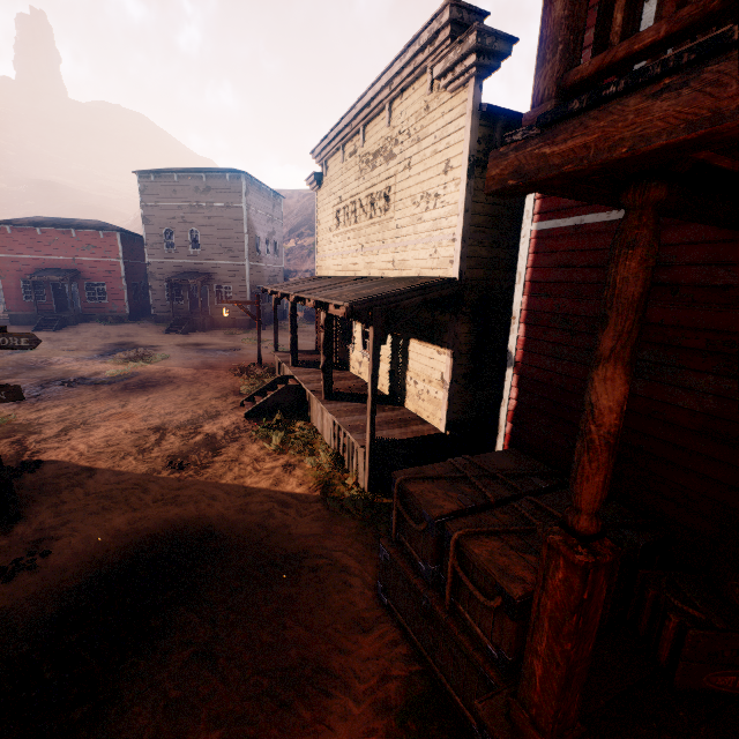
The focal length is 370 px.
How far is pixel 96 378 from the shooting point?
1477 centimetres

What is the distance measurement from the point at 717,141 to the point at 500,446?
5942mm

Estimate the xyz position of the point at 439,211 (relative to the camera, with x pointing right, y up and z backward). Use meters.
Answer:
(1.45, 3.26, -7.64)

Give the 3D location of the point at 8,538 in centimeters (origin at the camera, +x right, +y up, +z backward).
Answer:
(-570, -267, -584)

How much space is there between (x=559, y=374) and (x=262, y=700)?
533 cm

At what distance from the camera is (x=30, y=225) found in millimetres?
26062

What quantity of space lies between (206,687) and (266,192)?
32414 millimetres

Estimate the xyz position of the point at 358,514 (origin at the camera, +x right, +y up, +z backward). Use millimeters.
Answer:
(-199, -2633, -6715)

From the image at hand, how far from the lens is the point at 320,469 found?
8.30 meters

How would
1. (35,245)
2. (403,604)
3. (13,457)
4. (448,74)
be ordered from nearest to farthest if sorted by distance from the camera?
(403,604), (448,74), (13,457), (35,245)

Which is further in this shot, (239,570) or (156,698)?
(239,570)

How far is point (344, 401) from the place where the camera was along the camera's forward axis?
32.1 feet

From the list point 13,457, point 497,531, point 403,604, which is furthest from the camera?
point 13,457

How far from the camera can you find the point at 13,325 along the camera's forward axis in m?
27.4

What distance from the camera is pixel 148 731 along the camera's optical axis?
344 centimetres

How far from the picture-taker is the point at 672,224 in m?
4.00

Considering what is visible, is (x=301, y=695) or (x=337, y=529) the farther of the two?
(x=337, y=529)

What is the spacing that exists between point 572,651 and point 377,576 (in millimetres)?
3453

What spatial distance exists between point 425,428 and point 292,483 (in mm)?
3052

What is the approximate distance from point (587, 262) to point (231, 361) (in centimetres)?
1650

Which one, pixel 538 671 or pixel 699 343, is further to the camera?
pixel 699 343

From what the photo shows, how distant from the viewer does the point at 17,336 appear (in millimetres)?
6066

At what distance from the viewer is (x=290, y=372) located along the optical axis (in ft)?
42.1
